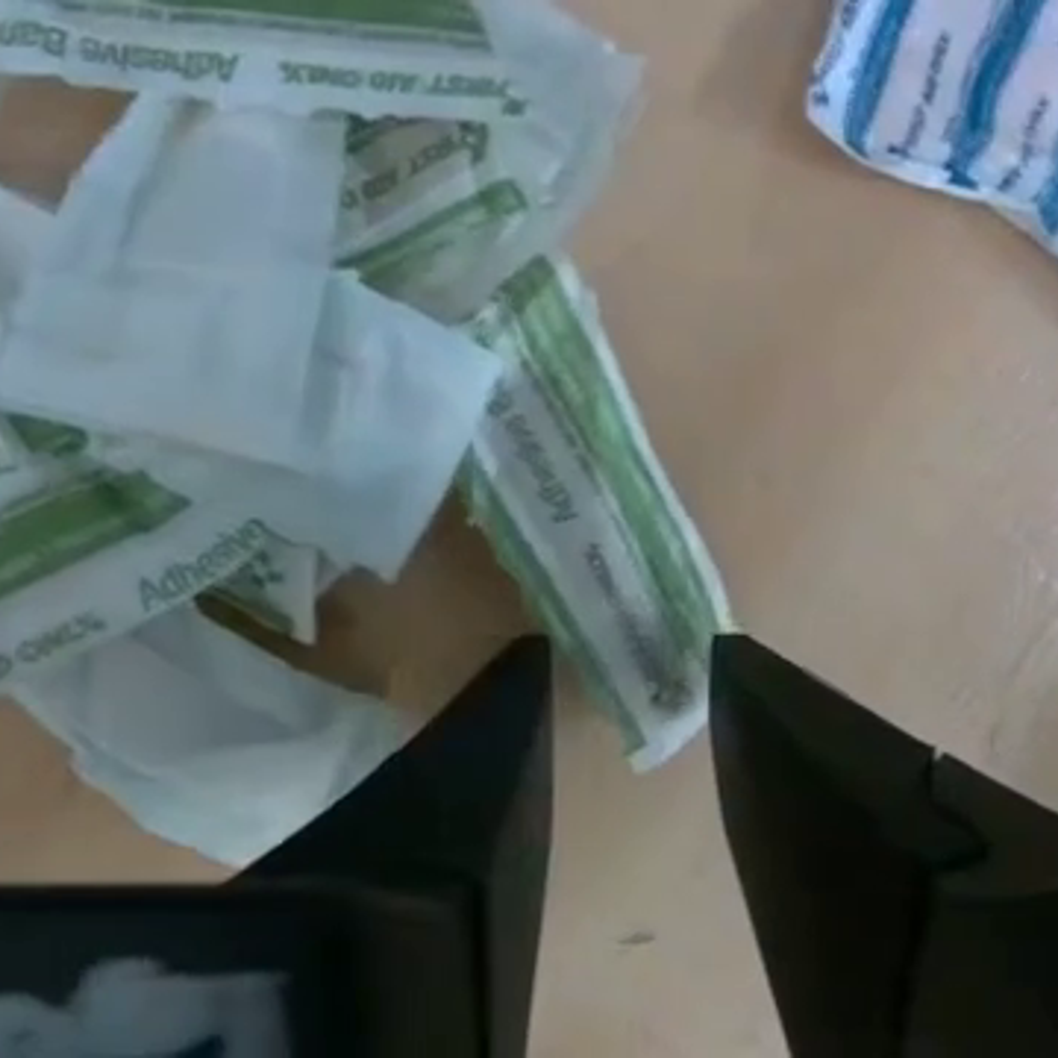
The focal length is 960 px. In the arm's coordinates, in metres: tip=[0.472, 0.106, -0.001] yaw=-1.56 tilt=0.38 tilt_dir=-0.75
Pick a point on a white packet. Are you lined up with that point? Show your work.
White packet: pixel (577, 509)
Going straight down, the gripper lands at: (656, 681)
Error right in the picture ≈ -0.011 m
Error up in the picture ≈ 0.020 m
Picture right, in the arm's axes = (cos(yaw), sin(yaw)) = (cos(-1.56), sin(-1.56)) = (0.011, -1.000)
Picture up, in the arm's axes = (-sin(yaw), cos(yaw)) = (1.000, 0.011)
Move = error right × picture right + error up × picture up = -0.011 × (0.011, -1.000) + 0.020 × (1.000, 0.011) = (0.020, 0.011) m
Target = tip + move = (0.472, 0.106) + (0.020, 0.011) = (0.492, 0.117) m
Length of the move = √(0.020² + 0.011²) = 0.023 m
Lined up (within 0.02 m)? 0.023 ≥ 0.02, so no
